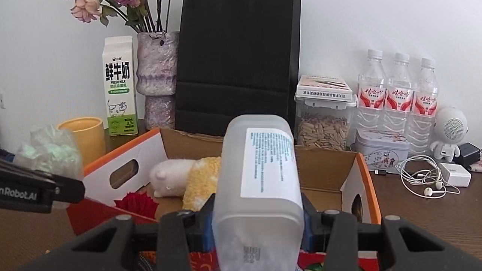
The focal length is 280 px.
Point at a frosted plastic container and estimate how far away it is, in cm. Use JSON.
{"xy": [258, 207], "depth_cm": 9.7}
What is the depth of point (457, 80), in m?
0.515
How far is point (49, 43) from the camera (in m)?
0.842
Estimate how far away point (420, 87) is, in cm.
51.5
